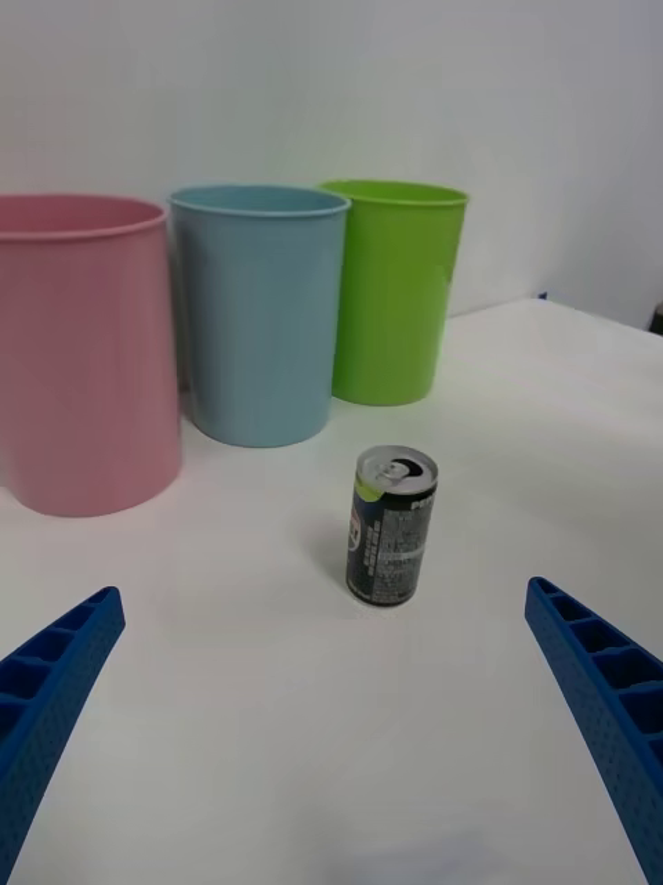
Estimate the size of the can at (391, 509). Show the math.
Real size ≈ 11.1 cm
Endpoints: (380, 605), (400, 446)
Apparent size = sqrt((400 - 380)^2 + (605 - 446)^2) = 160 px
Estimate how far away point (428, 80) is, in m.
0.651
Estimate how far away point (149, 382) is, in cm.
42.1
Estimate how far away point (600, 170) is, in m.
0.972
